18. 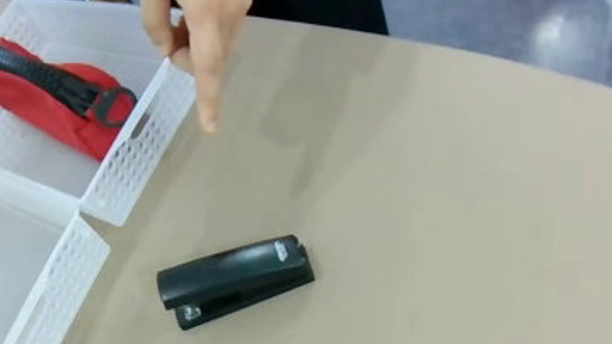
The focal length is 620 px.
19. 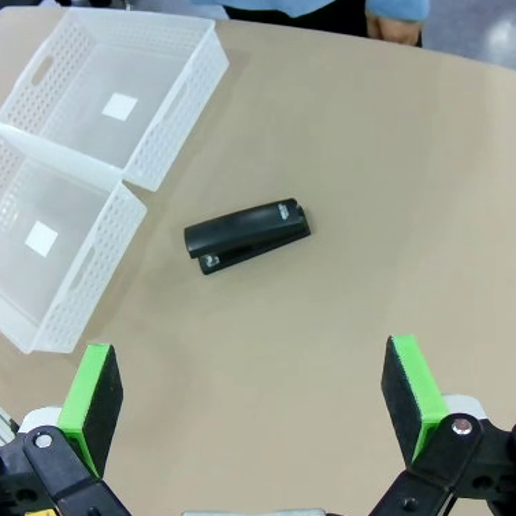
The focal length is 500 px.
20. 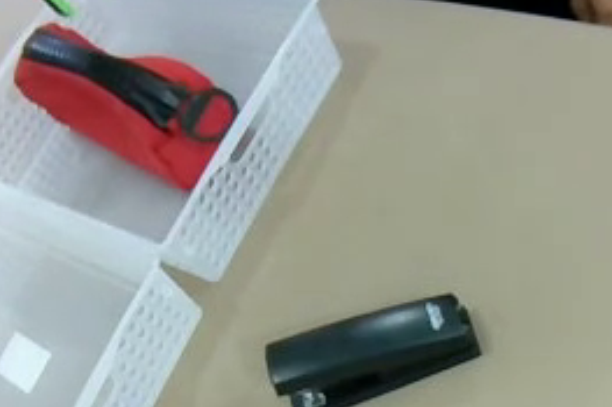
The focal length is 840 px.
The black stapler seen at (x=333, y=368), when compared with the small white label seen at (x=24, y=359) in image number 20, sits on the right.
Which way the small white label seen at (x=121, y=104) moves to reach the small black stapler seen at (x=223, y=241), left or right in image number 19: right.
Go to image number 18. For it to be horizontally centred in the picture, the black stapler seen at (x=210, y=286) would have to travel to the right.
